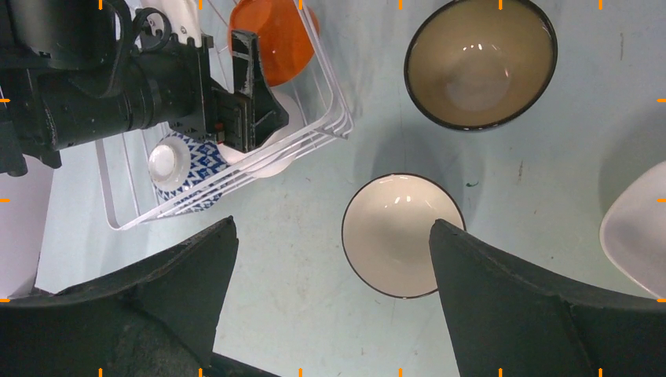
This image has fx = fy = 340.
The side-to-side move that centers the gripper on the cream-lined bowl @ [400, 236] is 72 millimeters right.
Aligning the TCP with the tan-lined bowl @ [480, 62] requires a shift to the right.
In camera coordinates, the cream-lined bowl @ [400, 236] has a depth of 365 millimeters.
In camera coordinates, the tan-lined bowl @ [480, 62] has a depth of 336 millimeters.
